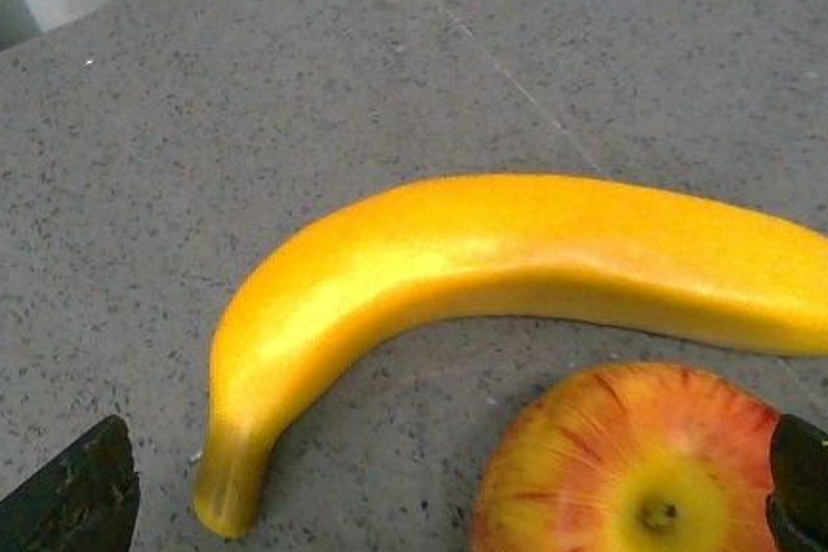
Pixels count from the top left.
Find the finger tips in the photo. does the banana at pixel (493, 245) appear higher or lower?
Higher.

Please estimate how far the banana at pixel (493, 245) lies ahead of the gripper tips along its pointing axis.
9.8 cm.

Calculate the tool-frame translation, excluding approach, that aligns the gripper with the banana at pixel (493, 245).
Right: 2.4 cm, down: 2.6 cm.

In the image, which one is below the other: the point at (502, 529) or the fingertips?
The point at (502, 529).

